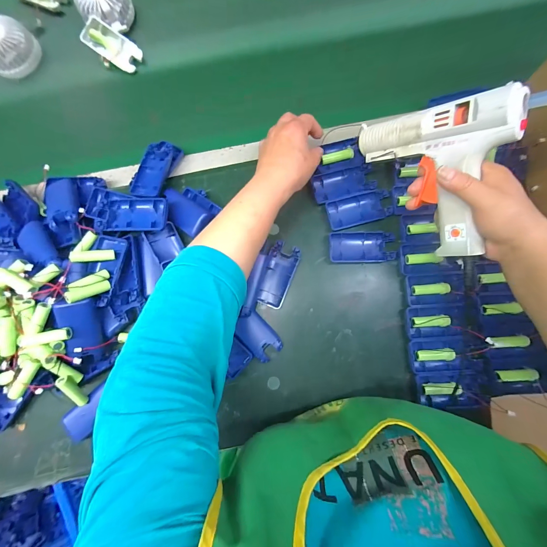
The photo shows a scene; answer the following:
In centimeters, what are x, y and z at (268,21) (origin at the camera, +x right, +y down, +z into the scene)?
(-0.9, -46.6, 50.6)

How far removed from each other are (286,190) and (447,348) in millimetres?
302

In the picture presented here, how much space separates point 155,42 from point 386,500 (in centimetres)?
70.7

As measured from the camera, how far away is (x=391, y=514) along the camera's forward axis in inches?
7.68

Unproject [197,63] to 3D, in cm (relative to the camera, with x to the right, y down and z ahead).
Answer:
(-14.3, -39.7, 51.6)

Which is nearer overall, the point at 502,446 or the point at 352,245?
the point at 502,446

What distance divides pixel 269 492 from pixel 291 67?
65.1cm

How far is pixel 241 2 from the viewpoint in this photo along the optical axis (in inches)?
19.62

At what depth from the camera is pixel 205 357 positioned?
0.25 meters

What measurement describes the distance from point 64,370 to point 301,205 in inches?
15.58

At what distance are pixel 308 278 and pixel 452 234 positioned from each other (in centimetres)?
18.8

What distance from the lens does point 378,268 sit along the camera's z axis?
1.345 ft

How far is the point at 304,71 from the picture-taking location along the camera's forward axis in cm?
53.0

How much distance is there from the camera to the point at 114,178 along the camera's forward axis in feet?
1.48

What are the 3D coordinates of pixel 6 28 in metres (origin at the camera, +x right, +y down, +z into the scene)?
(-0.438, -0.402, 0.448)

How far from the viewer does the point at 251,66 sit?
53.3 centimetres

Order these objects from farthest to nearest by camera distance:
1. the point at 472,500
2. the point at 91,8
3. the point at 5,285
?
the point at 91,8 > the point at 5,285 > the point at 472,500

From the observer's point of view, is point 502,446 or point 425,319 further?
point 425,319

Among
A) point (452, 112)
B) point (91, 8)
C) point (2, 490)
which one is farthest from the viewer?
point (91, 8)

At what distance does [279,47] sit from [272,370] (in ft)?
1.91

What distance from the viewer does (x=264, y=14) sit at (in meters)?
0.50

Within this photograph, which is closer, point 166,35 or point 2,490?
point 2,490

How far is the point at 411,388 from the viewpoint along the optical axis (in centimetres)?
37.2
